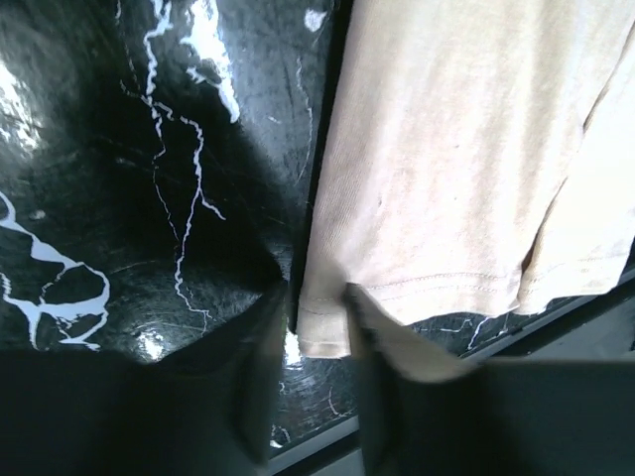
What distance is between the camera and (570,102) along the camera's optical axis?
156 millimetres

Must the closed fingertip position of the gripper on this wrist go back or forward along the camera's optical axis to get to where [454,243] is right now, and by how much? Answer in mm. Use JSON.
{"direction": "forward", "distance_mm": 20}

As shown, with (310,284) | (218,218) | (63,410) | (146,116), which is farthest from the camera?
(310,284)

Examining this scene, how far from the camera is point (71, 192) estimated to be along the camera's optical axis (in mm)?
103

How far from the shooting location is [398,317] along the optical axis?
17.7 cm

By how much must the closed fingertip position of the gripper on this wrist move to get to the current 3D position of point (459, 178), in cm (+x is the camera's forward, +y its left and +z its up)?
(0.3, -5.8, 4.4)

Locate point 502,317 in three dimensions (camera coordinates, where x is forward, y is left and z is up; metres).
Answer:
(0.239, -0.114, -0.047)

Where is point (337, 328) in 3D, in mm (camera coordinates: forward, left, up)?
(161, -8, -36)

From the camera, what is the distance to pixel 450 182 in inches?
5.95

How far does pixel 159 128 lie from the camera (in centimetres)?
10.4

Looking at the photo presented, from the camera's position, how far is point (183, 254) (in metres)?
0.126

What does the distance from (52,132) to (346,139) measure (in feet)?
0.263

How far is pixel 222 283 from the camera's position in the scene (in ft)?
0.455

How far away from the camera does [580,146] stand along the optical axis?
175 millimetres

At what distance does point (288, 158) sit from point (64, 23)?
65 millimetres

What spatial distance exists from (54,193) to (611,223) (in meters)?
0.261

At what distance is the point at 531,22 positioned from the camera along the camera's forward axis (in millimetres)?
131

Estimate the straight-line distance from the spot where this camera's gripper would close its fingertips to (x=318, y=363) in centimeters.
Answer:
5.2

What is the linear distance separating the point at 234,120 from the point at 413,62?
0.058 meters

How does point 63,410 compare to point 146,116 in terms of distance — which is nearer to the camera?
point 63,410

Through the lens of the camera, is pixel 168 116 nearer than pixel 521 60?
Yes

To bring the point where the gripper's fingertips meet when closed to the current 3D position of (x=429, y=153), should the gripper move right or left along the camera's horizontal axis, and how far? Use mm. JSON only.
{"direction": "right", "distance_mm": 42}

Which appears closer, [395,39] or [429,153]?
[395,39]

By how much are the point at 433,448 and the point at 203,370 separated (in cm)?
3.9

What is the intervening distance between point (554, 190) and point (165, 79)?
0.570ft

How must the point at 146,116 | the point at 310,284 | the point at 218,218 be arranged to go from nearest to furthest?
the point at 146,116
the point at 218,218
the point at 310,284

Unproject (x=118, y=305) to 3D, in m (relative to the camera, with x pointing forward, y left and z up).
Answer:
(0.126, 0.066, -0.021)
